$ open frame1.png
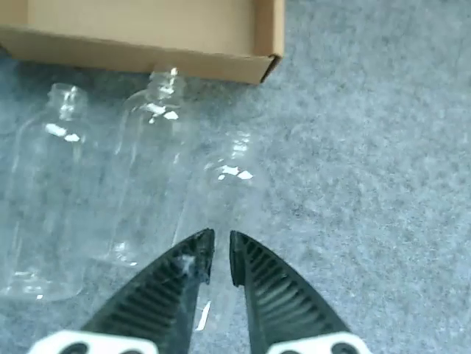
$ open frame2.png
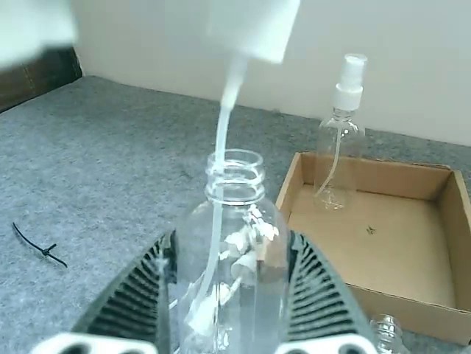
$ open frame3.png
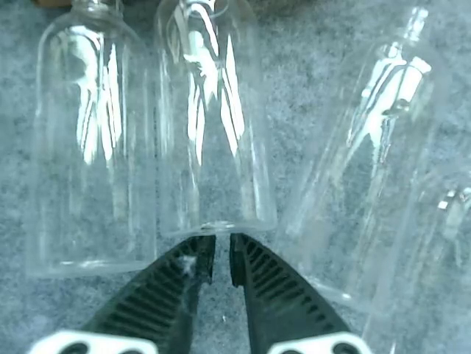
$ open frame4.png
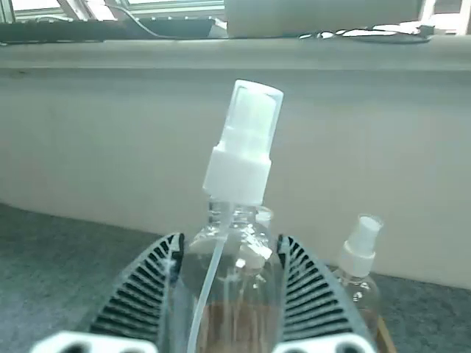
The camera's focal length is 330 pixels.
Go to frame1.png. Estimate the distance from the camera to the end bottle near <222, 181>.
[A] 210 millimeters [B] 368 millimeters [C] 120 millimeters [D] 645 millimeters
A
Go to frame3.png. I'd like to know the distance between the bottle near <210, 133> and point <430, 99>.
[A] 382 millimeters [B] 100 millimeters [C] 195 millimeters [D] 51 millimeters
B
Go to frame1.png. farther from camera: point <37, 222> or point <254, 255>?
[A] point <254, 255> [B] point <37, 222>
B
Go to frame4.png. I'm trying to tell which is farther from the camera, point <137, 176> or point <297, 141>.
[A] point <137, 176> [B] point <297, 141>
A
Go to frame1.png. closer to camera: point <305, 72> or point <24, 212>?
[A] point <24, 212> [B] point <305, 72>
A
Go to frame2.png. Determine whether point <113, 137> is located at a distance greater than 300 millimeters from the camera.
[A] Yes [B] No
A
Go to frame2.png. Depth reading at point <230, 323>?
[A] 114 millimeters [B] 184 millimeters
A
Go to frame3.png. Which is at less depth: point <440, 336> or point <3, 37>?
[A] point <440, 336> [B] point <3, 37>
A
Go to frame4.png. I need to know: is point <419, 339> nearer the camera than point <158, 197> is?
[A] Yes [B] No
A
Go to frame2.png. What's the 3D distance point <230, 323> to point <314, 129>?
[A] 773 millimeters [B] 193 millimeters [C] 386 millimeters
C
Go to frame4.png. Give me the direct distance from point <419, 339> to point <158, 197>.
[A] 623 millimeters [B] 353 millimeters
B
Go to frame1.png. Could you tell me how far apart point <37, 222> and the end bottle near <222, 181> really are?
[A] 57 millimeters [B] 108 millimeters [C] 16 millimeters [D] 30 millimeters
B
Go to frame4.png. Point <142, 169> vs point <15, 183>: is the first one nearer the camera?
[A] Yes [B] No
A
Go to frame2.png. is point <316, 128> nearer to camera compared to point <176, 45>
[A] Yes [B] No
A
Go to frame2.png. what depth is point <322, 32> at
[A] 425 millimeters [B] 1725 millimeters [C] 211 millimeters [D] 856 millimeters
A
